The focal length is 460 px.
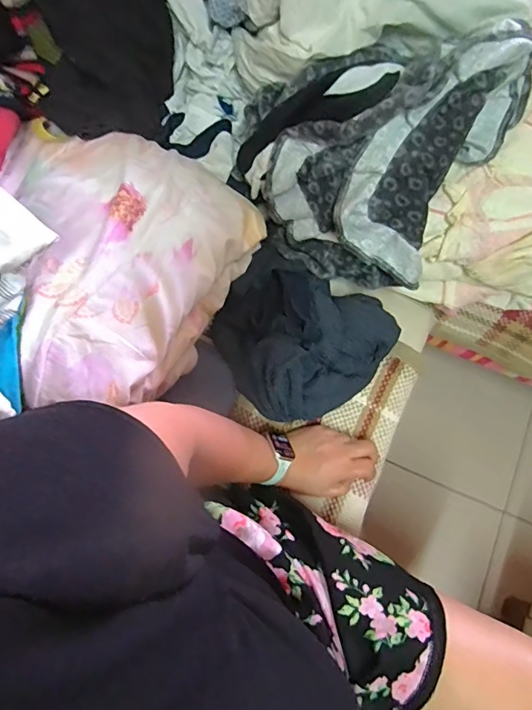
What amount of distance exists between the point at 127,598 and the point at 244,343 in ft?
1.45

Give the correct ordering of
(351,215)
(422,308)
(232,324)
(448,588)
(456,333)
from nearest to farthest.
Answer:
(351,215) < (232,324) < (422,308) < (456,333) < (448,588)

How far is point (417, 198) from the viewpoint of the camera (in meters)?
0.53

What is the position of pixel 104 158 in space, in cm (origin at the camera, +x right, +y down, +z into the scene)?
(-19.7, -23.9, 57.3)

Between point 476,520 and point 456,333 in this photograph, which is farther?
point 476,520

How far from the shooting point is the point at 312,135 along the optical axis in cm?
55.2

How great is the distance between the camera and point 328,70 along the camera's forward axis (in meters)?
0.55

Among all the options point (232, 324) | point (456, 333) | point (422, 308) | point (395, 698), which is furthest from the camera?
point (456, 333)

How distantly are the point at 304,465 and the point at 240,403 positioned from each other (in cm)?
12.8

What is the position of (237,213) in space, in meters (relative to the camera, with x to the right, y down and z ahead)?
(-0.035, -0.174, 0.577)

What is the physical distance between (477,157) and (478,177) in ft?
0.10

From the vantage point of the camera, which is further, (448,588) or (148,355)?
(448,588)

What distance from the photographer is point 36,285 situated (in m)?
0.48

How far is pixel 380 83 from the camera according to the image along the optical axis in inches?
21.80

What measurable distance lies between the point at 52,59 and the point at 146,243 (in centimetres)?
28.9

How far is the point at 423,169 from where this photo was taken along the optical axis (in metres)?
0.52

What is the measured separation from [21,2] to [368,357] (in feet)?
1.94

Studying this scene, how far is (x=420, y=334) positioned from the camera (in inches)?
27.12

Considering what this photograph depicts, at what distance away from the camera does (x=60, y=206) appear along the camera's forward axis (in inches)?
21.14

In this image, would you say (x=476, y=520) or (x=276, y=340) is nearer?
(x=276, y=340)

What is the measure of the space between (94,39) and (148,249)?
31.5 cm

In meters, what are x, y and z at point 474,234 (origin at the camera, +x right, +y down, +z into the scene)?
(0.262, -0.151, 0.583)

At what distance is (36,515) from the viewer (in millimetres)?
188
